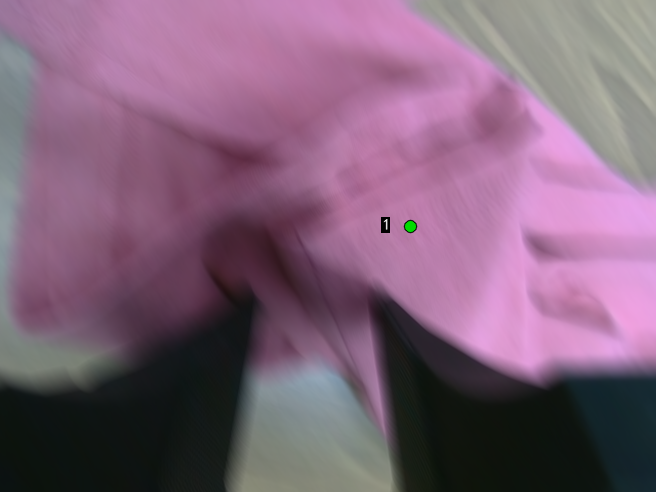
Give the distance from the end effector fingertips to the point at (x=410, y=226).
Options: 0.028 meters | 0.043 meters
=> 0.043 meters
